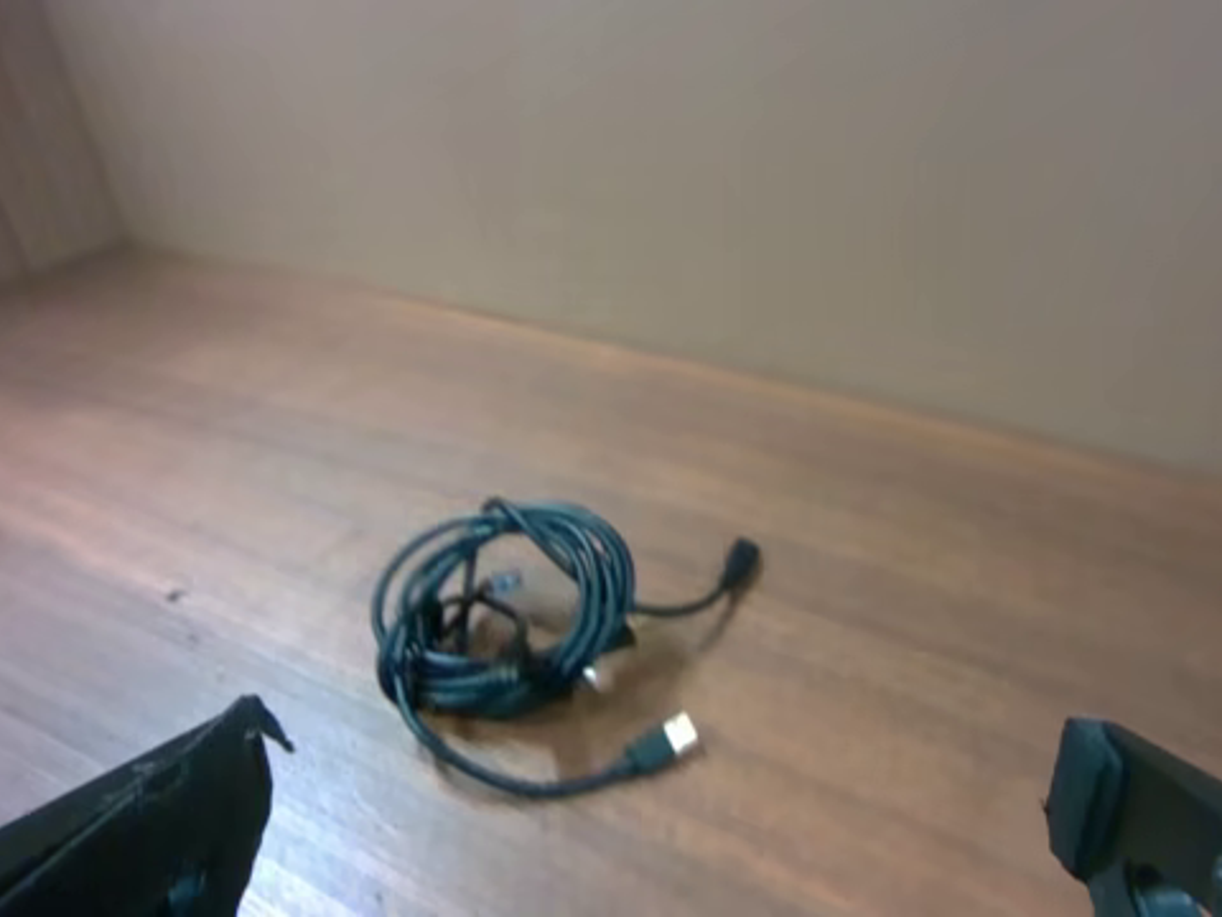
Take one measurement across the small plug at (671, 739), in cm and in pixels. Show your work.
Real span ≈ 3.3 cm
Opposite edges: (632, 766), (694, 725)
Span in the image = sqrt((694 - 632)^2 + (766 - 725)^2) = 74 px
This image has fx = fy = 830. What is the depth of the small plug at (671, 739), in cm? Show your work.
Depth = focal length * real span / span in the image = 830 * 3.3 / 74 = 37.0 cm
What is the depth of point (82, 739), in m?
0.383
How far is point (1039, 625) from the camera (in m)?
0.439
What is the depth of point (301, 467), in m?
0.565
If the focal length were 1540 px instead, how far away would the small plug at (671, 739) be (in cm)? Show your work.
Depth = focal length * real span / span in the image = 1540 * 3.3 / 74 = 68.7 cm
